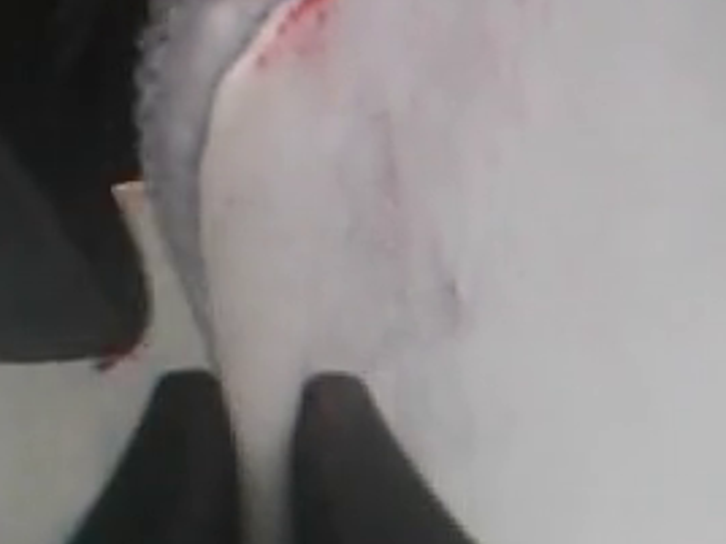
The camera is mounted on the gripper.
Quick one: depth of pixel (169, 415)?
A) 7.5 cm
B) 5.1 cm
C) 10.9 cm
C)

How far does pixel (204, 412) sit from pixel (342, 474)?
1.6 cm

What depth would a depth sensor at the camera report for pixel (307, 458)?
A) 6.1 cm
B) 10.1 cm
B)

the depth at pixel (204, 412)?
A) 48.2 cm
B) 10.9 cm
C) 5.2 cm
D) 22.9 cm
B)

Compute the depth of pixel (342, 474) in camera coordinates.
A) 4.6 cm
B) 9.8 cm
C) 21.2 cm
B)

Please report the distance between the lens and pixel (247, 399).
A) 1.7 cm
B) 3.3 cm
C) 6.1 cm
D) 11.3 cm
D)

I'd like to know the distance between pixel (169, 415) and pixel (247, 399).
0.8 cm

